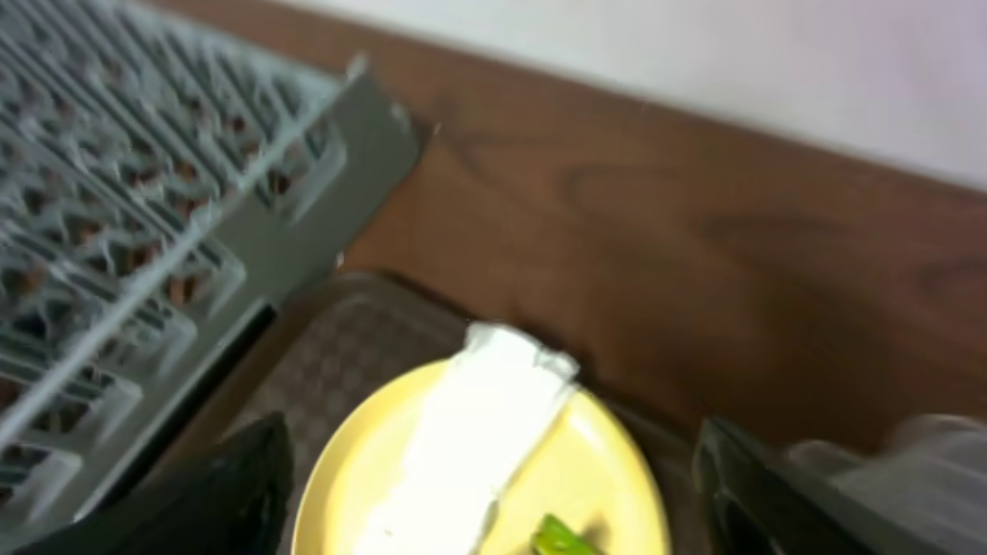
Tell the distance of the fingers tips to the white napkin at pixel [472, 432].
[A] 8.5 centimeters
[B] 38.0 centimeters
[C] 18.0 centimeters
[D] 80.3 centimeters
C

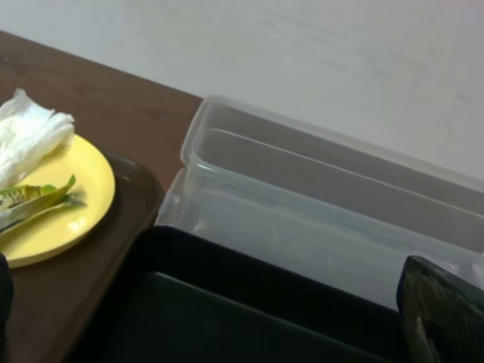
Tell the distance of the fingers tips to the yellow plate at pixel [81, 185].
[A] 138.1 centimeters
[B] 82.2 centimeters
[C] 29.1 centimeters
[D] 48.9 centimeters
C

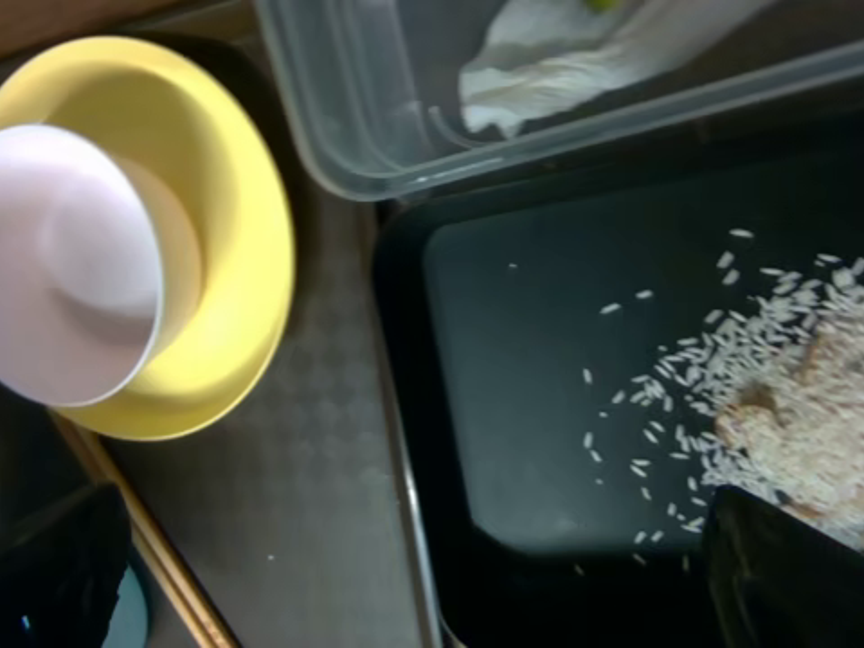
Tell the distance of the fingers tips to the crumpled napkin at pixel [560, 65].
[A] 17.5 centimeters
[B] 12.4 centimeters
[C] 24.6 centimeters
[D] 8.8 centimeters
A

